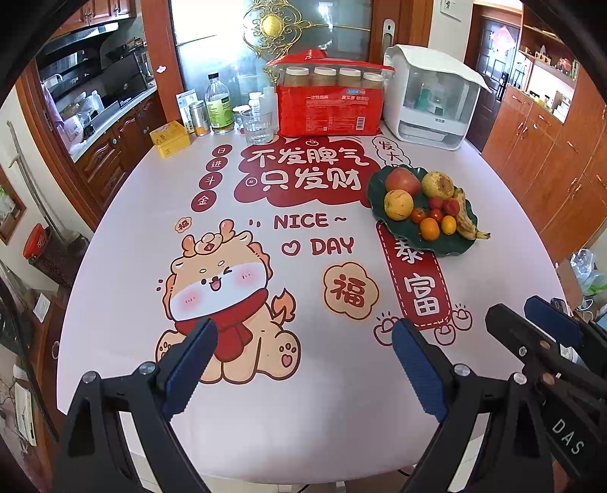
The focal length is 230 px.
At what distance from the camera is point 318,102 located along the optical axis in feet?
1.56

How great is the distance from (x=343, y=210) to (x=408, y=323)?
0.33 m

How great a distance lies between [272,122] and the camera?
541 mm

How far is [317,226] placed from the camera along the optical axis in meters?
0.39

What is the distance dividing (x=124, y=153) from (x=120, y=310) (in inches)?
60.48

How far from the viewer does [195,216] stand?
15.96 inches

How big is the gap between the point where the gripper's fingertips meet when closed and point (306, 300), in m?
0.18

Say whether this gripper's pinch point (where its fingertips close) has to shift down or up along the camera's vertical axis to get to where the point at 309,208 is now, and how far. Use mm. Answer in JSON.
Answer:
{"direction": "up", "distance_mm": 122}

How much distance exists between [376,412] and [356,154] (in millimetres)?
526

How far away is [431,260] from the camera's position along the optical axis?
34.8 cm

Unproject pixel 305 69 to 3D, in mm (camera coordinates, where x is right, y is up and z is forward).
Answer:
(7, 443, 418)

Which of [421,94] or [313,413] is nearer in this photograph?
[313,413]

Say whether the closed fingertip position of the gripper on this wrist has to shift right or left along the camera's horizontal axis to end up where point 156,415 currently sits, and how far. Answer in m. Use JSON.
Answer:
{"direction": "left", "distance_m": 0.043}

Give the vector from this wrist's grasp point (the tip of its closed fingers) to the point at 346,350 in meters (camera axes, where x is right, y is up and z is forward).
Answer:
(0.056, -0.083, 0.144)

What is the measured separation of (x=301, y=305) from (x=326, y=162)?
0.34 metres

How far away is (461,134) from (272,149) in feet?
1.82

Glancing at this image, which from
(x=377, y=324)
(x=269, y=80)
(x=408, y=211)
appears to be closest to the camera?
(x=377, y=324)

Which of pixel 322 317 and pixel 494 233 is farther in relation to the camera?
pixel 494 233

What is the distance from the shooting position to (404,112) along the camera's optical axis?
0.49 m

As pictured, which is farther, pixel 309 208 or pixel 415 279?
pixel 309 208

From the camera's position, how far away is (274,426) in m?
0.22

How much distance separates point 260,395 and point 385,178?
0.44m

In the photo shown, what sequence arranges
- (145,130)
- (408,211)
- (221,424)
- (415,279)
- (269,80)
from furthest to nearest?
(145,130)
(269,80)
(408,211)
(415,279)
(221,424)

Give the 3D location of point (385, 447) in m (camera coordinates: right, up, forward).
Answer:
(0.101, -0.232, 0.200)

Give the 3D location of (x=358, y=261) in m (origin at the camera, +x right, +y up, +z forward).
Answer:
(0.086, -0.006, 0.348)

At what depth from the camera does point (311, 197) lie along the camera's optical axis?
0.43 m

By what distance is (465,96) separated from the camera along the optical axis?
1.356 feet
